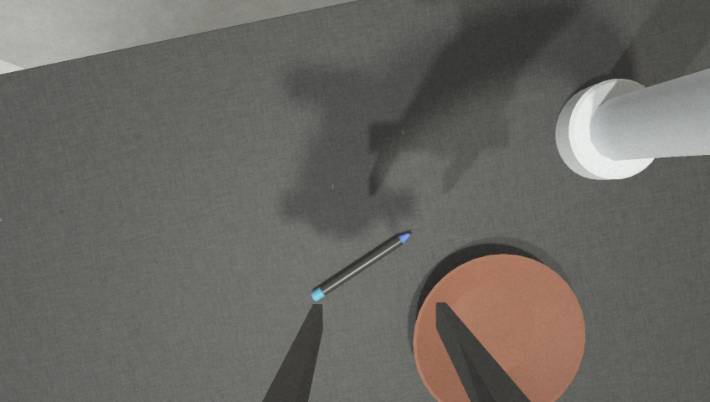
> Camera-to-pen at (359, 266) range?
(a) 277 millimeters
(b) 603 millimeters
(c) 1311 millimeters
(a)
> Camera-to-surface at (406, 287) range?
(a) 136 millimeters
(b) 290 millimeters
(b)
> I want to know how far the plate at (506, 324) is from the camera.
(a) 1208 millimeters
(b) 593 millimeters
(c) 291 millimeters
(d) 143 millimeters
(c)
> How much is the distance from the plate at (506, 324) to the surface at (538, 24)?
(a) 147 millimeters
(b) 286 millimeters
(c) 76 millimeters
(b)
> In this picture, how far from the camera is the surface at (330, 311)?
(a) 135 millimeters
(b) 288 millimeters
(b)
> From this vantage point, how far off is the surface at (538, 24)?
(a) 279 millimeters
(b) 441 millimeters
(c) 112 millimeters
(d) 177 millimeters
(a)
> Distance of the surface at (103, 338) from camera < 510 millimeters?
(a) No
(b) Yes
(b)
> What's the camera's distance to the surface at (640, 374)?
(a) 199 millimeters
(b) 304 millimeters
(b)
